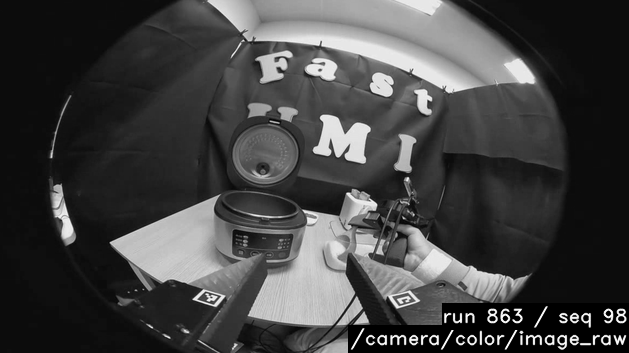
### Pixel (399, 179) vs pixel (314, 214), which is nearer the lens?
pixel (314, 214)

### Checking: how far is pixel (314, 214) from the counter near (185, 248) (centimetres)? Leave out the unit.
65.4

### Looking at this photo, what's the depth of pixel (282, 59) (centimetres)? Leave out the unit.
92.4

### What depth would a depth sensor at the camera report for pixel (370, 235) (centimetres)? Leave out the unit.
70.9

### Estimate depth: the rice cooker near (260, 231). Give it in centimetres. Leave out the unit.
32.2

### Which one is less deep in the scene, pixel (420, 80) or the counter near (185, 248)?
counter near (185, 248)

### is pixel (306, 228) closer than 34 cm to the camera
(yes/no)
No.

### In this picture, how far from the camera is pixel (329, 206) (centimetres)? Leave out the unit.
105.2

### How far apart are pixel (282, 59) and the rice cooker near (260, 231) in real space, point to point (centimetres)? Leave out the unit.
121.4

